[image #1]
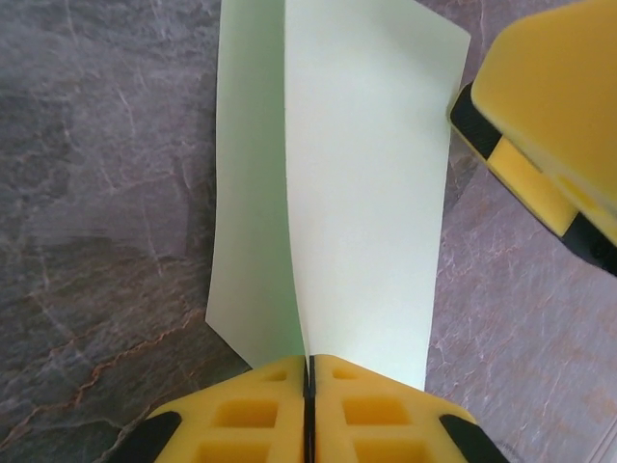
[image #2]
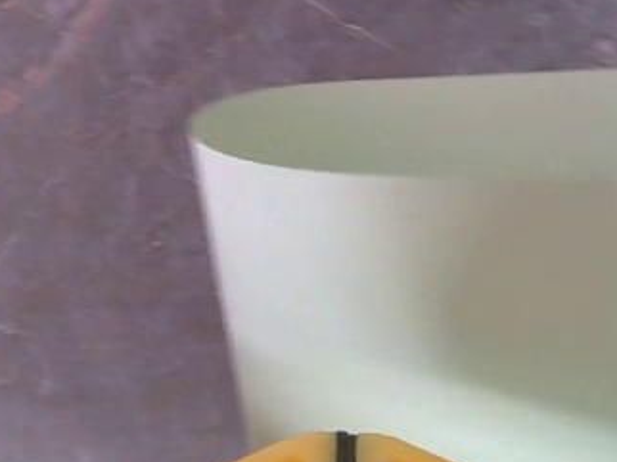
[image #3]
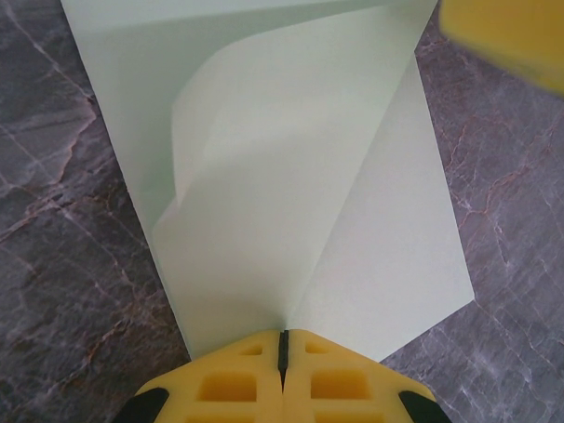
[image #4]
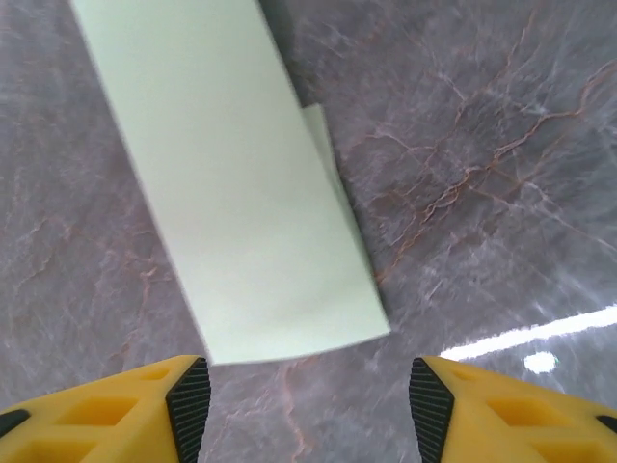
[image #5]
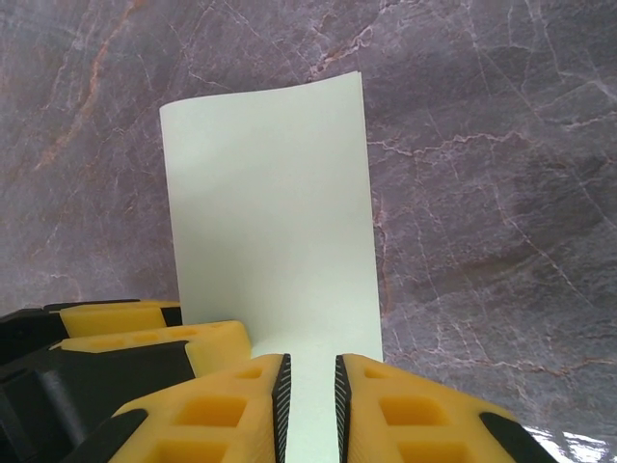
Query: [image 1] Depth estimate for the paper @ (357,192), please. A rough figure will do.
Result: 113 millimetres
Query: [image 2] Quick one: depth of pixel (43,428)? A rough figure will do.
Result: 271 millimetres
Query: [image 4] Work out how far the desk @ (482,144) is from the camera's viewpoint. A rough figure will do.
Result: 122 millimetres
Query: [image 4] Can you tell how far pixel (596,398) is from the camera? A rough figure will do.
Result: 126 millimetres
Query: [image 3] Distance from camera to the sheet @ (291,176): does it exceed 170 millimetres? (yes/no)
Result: no
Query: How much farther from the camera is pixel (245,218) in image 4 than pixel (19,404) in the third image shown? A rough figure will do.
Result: 98 millimetres
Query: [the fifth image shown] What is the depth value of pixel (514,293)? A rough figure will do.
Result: 112 millimetres
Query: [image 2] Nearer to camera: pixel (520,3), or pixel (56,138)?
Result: pixel (520,3)
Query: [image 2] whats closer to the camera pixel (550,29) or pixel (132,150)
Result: pixel (550,29)
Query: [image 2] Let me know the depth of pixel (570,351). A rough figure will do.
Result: 124 millimetres
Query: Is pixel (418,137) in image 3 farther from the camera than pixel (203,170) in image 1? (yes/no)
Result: yes
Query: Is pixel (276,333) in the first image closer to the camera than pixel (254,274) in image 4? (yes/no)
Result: yes
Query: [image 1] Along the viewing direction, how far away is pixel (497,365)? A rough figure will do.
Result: 211 millimetres
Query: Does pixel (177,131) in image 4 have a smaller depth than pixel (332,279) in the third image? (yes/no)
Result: no
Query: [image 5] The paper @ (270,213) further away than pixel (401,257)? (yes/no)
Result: yes
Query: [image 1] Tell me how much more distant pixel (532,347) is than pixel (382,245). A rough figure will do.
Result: 120 millimetres
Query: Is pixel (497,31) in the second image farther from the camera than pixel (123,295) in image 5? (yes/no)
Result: no
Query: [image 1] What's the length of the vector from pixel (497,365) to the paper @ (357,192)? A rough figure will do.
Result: 161 millimetres
